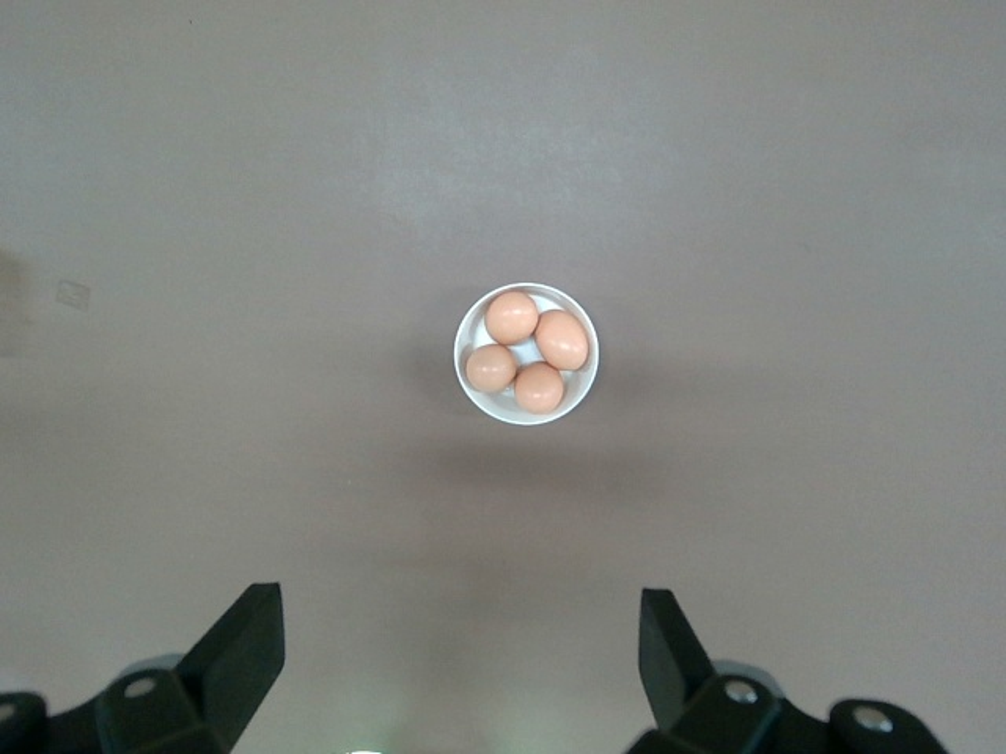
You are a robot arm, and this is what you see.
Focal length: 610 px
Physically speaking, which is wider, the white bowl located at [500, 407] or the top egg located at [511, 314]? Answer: white bowl
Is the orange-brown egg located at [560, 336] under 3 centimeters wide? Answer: No
